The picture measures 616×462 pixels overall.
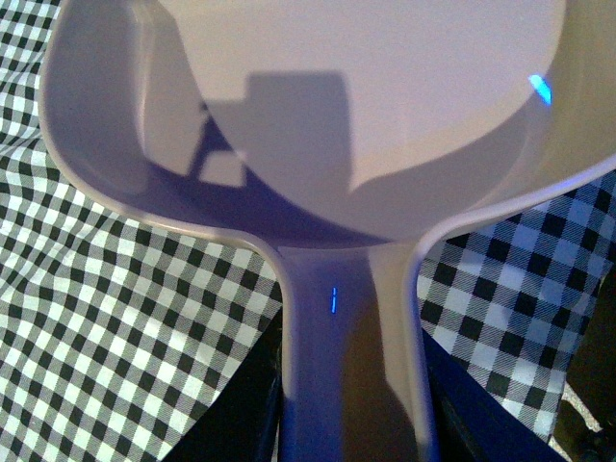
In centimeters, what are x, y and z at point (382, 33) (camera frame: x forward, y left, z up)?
(16.2, -3.2, 8.6)

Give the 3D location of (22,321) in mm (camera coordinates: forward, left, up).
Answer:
(268, 200, -60)

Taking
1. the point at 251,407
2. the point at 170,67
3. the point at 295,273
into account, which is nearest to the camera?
the point at 251,407

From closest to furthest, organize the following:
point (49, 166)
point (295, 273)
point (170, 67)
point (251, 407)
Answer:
1. point (251, 407)
2. point (295, 273)
3. point (170, 67)
4. point (49, 166)

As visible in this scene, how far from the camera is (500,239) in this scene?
194 mm

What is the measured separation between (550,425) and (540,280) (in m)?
0.071

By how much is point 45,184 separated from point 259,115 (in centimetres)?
20.4

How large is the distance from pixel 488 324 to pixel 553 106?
10.4 centimetres

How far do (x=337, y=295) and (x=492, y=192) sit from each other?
0.285 feet

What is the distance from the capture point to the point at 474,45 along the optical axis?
0.155 meters

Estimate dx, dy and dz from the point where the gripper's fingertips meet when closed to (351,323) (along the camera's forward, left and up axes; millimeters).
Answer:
(-15, -1, 2)

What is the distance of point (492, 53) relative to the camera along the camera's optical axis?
154 millimetres

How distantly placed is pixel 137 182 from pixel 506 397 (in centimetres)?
19.9

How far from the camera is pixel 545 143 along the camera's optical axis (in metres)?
0.143

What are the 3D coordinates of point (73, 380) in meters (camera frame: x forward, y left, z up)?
(0.248, 0.153, -0.094)

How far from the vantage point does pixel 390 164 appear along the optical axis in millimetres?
157

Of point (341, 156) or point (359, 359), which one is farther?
point (341, 156)

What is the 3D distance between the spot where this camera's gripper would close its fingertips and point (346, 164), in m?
0.079

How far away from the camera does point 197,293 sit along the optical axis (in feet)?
0.769

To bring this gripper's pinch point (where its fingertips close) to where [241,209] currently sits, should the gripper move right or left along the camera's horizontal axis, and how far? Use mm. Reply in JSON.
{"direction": "left", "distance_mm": 37}

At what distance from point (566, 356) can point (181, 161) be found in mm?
213

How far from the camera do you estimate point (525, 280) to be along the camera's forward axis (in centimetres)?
19.1

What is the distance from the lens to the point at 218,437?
0.198 ft

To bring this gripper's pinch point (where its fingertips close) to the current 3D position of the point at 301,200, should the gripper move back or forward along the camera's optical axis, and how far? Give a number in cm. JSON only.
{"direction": "forward", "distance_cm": 5.9}

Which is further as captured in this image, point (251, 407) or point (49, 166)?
point (49, 166)

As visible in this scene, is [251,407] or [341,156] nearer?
[251,407]

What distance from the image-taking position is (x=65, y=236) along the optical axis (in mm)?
268
